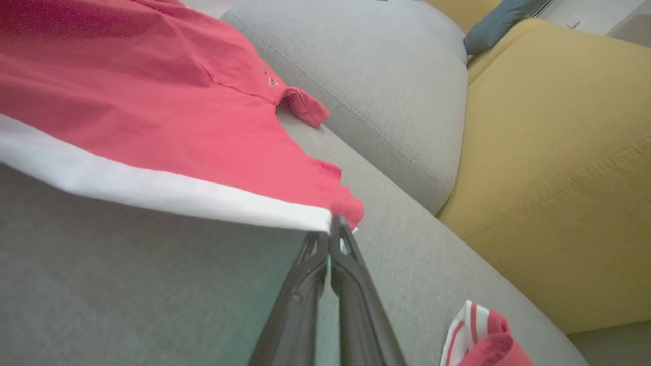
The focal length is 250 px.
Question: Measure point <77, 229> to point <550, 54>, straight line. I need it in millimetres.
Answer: approximately 928 millimetres

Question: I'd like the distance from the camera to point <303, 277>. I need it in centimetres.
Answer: approximately 7.4 centimetres

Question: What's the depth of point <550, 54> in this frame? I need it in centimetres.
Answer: approximately 60.3 centimetres

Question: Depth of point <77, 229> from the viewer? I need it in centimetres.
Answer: approximately 12.1 centimetres

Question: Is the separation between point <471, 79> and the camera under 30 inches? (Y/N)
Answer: N

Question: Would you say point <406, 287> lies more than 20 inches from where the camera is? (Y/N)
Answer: N

